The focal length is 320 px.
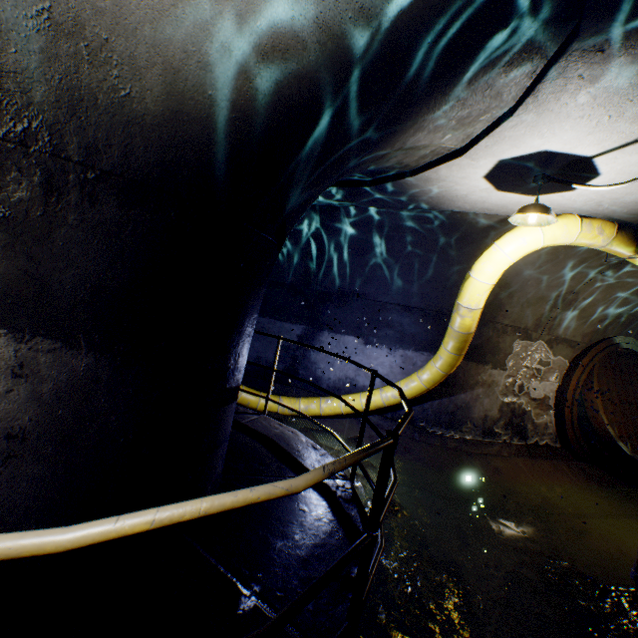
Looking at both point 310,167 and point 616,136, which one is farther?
point 616,136

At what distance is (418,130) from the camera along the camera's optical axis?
2.95 m

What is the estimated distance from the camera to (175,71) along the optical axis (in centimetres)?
154

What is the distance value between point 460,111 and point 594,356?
7.16 metres

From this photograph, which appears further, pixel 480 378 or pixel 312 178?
pixel 480 378

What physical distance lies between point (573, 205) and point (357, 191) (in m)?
2.92

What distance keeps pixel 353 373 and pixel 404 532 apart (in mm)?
3729

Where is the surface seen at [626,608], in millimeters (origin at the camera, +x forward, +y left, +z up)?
(3463, -3338, -3144)

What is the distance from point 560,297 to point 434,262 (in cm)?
273

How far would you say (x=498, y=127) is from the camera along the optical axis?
2932 millimetres

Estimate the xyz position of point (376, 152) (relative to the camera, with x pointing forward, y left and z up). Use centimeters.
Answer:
(307, -55, 161)

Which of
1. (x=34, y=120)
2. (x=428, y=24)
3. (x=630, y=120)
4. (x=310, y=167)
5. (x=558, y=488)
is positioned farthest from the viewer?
(x=558, y=488)

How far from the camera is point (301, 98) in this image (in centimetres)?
191

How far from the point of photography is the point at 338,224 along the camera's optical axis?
264 inches

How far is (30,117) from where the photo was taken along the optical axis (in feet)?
4.75

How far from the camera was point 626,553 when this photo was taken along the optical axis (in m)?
4.97

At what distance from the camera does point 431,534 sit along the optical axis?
445cm

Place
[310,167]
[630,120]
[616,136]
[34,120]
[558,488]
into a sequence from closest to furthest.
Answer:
[34,120] < [310,167] < [630,120] < [616,136] < [558,488]

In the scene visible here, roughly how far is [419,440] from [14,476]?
652 centimetres

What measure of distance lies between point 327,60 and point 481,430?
7.24m

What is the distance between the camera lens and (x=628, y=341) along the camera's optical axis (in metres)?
7.50

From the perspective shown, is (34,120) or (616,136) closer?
(34,120)

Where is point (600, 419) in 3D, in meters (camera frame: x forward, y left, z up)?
(6.73, -5.94, -2.11)
